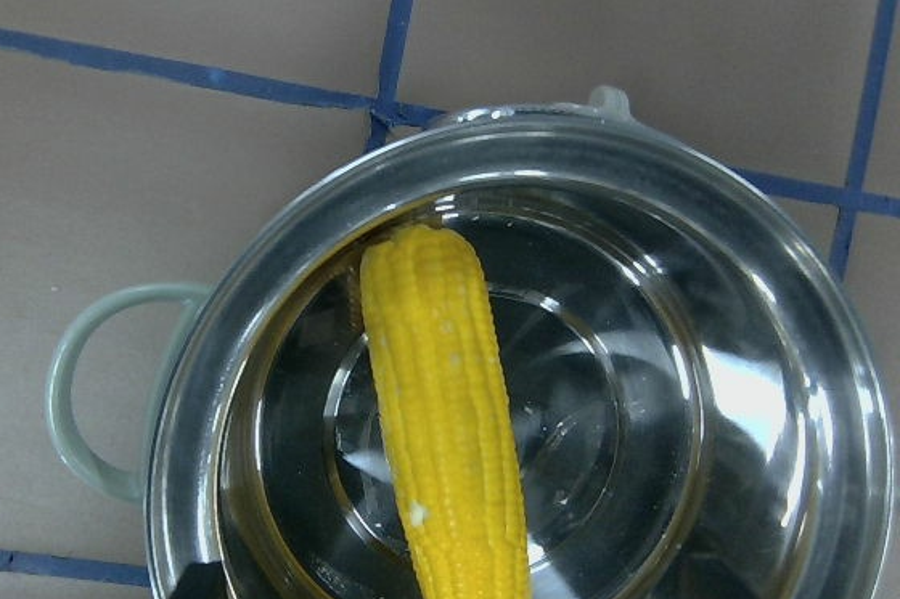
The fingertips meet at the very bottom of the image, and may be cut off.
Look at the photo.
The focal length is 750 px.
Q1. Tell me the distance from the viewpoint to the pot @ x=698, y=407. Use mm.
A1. 311 millimeters

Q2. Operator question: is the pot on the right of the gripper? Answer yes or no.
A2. Yes

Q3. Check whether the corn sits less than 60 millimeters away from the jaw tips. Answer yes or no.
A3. No

